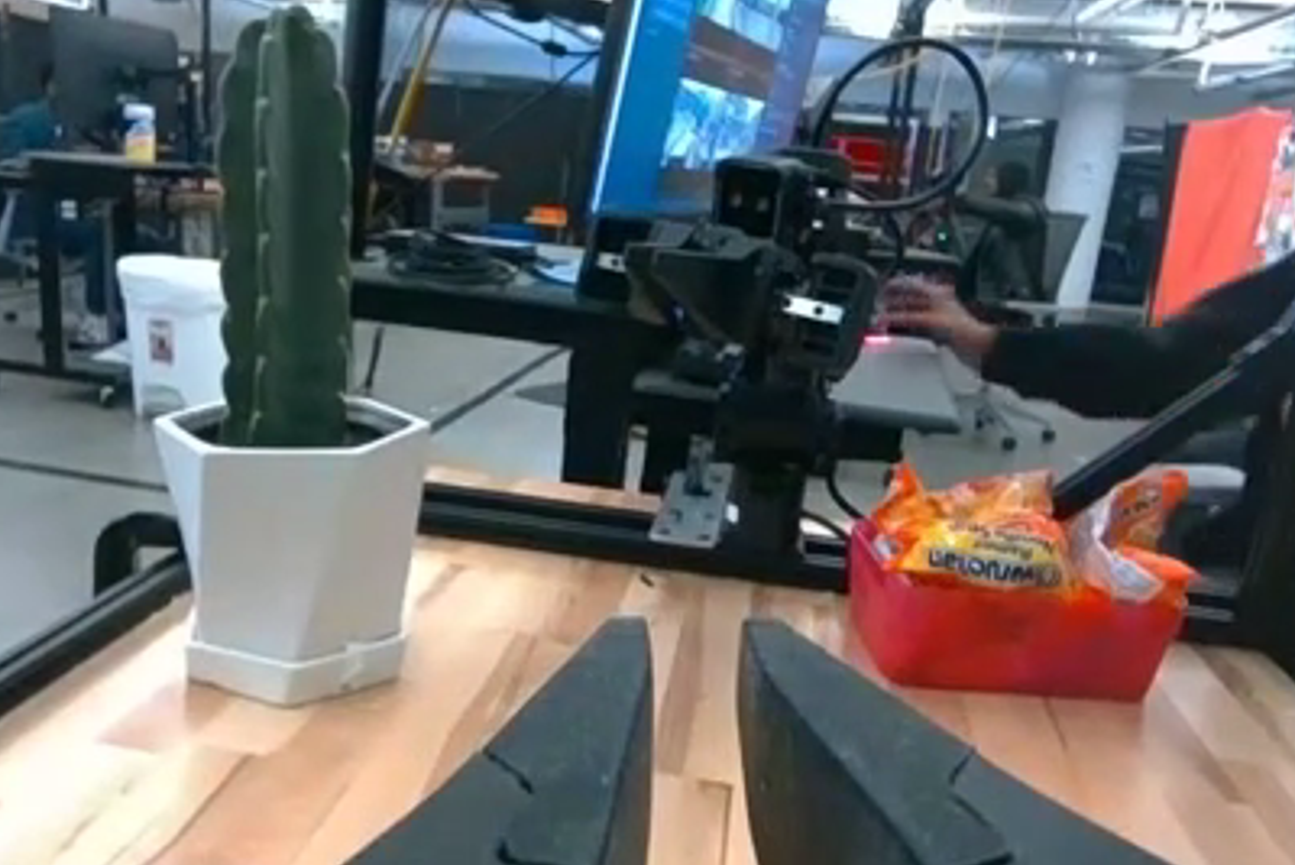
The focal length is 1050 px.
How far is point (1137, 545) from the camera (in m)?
0.652
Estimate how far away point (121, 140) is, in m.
4.418
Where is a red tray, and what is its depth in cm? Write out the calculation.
Position in the image: (956, 636)
Edges: (849, 593), (1152, 676)
Apparent span = √((1152 - 849)² + (676 - 593)²) = 314 px
Real span ≈ 18.6 cm
Distance from the camera = focal length × real span / apparent span = 1050 × 18.6 / 314 = 62.2 cm
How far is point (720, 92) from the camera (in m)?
1.218
